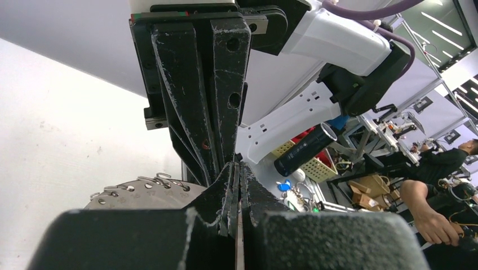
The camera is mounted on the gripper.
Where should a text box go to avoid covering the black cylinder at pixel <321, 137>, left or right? left
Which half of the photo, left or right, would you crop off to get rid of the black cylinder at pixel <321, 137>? right
